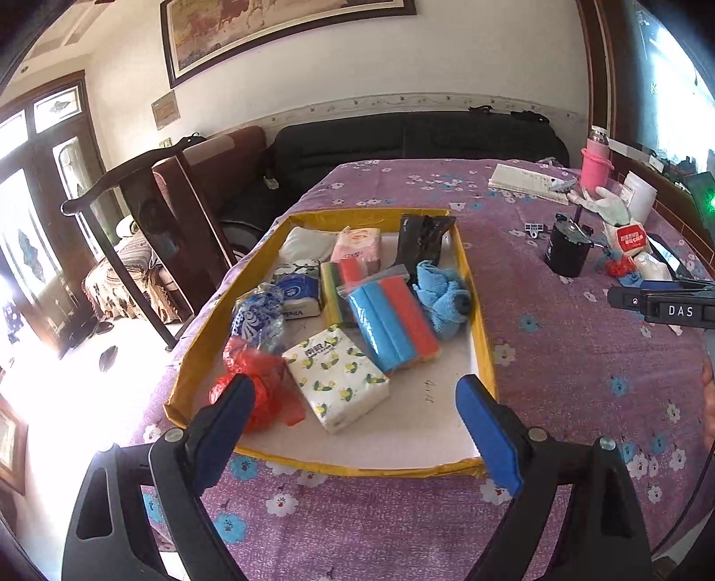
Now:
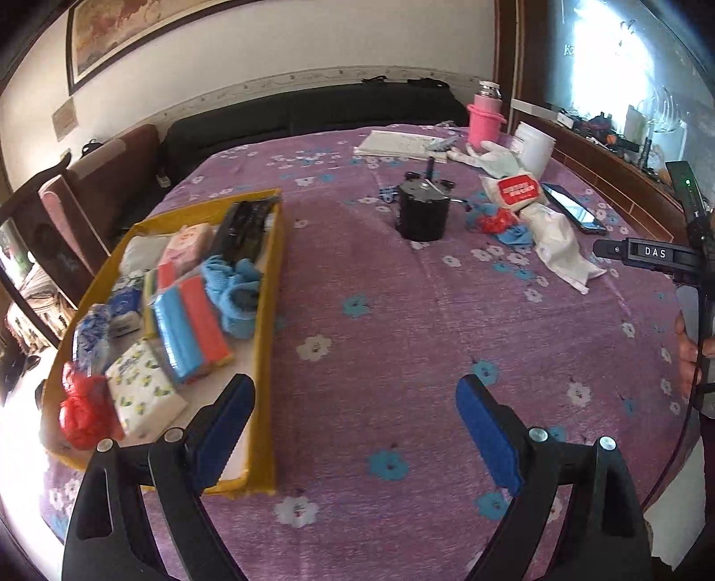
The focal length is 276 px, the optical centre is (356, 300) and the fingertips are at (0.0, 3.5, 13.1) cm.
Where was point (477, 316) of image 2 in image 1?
[612, 343]
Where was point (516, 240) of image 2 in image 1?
[632, 284]
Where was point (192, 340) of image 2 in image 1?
[402, 335]
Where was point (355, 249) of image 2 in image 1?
[517, 275]
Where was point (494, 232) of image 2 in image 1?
[617, 275]
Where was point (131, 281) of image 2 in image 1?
[300, 268]
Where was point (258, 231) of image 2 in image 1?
[437, 245]
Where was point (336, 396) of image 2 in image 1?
[524, 395]
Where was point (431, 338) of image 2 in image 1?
[584, 356]
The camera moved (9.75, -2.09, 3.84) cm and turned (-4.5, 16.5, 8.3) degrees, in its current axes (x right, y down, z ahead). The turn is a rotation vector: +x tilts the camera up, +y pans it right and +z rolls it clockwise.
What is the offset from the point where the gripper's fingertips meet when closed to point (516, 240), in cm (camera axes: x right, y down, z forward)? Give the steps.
Match in image 1: (632, 284)
Lens distortion: too large to triangulate
Estimated depth ≈ 28.0 cm
Right of the camera ≈ 18.9 cm
Down from the camera ≈ -7.1 cm
Offset = (right, down, depth) - fingertips = (18.9, -7.1, 28.0) - (0.0, 3.5, 13.1) = (18.9, -10.6, 14.9) cm
Between the fingers? no
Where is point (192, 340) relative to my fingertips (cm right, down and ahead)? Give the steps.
Match in image 1: (402, 335)
Lens distortion: too large to triangulate
Estimated depth ≈ 17.5 cm
Right of the camera ≈ -12.0 cm
Down from the camera ≈ 3.0 cm
Offset = (right, down, depth) - fingertips = (-12.0, 3.0, 17.5) - (0.0, 3.5, 13.1) = (-12.0, -0.5, 4.4) cm
Between the fingers? no
